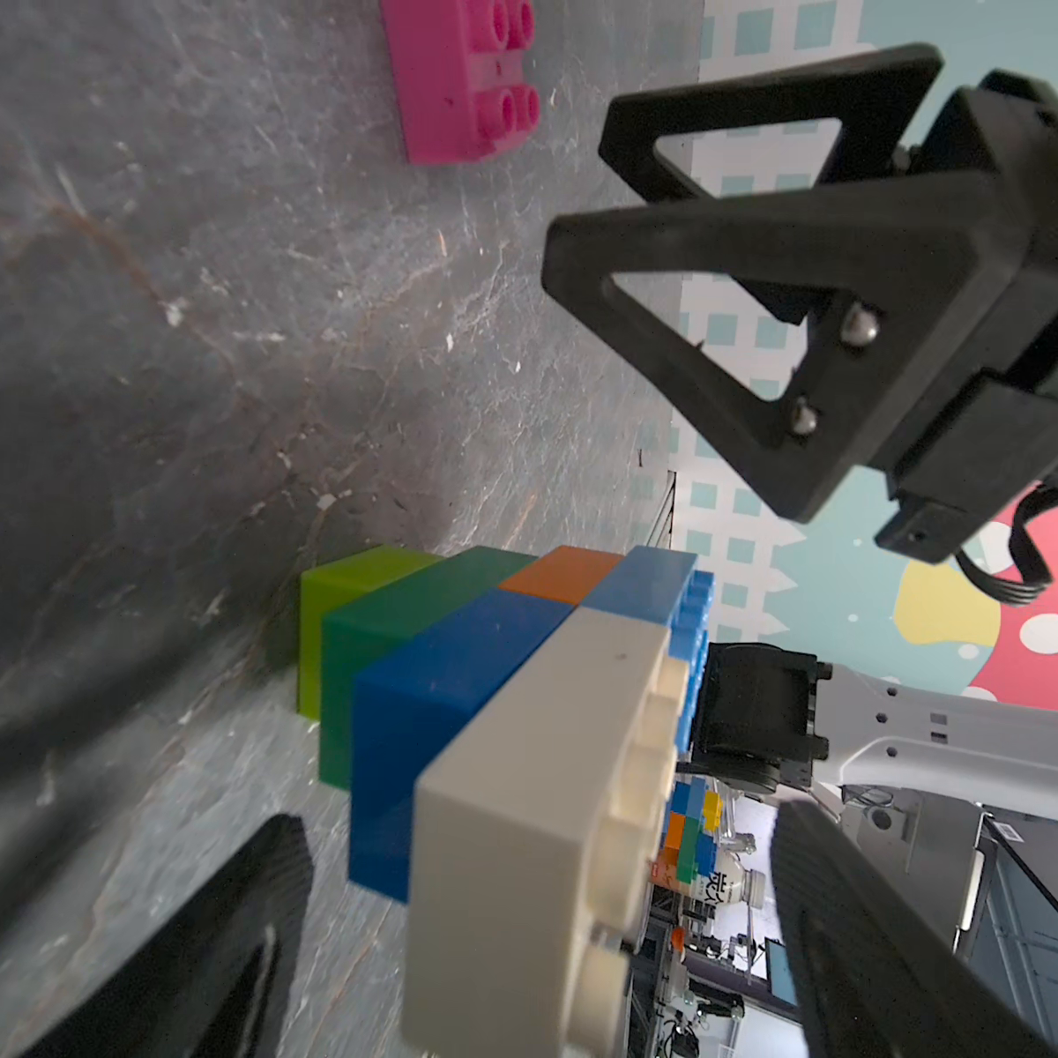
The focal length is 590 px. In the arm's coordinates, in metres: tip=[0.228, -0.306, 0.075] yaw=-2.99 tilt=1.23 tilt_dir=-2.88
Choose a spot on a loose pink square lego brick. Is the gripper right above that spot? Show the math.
Loose pink square lego brick: pixel (466, 85)
Spot straight below the gripper: (230, 750)
Error right in the image ≈ 0.075 m
Error up in the image ≈ 0.117 m
Image right, in the arm's axes = (cos(yaw), sin(yaw)) = (cos(-2.99), sin(-2.99)) = (-0.989, -0.151)
Image up, in the arm's axes = (-sin(yaw), cos(yaw)) = (0.151, -0.989)
Move = error right · image right + error up · image up = 0.075 · (-0.989, -0.151) + 0.117 · (0.151, -0.989) = (-0.057, -0.127) m
Goal = tip + move = (0.228, -0.306) + (-0.057, -0.127) = (0.171, -0.433) m
Distance to move = √((-0.057)² + (-0.127)²) = 0.139 m
Lined up (within 0.02 m)? 0.139 ≥ 0.02, so no
